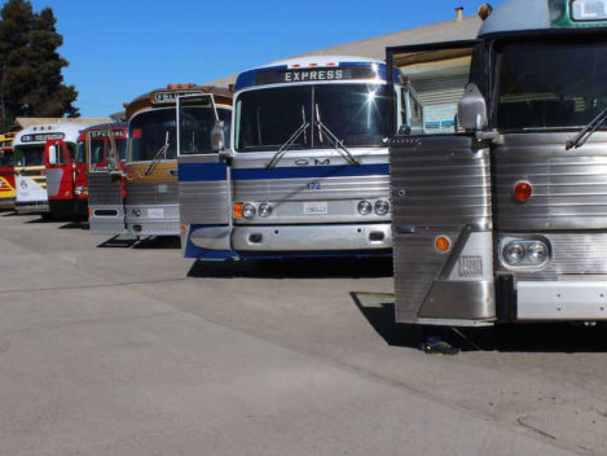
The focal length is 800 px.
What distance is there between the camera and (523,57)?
19.4 feet

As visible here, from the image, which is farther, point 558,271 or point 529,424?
point 558,271

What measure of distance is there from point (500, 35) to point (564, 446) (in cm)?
304

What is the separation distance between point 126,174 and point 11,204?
19.3 meters

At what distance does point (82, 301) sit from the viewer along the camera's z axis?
9.84 m

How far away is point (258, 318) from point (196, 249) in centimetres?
269

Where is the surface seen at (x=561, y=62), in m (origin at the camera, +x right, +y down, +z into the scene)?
(1.91, -1.23, 5.86)

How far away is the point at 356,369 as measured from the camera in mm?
6154

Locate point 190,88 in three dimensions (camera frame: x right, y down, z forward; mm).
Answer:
(-1788, -2216, 12852)

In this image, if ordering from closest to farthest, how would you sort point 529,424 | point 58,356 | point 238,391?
1. point 529,424
2. point 238,391
3. point 58,356

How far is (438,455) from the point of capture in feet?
14.1

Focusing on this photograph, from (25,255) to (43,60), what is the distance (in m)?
54.9

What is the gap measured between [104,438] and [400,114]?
3223mm

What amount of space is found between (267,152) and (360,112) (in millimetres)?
1305

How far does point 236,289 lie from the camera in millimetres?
10472

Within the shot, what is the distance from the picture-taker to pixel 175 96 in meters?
13.3

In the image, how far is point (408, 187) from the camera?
607 cm

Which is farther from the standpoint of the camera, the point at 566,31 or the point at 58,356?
the point at 58,356

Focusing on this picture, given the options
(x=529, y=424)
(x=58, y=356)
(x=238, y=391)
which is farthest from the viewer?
(x=58, y=356)

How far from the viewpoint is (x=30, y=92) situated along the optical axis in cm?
6531

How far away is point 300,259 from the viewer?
43.6 ft

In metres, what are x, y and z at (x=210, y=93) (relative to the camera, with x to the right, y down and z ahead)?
(-1.38, -1.99, 11.96)

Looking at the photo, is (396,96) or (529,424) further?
(396,96)
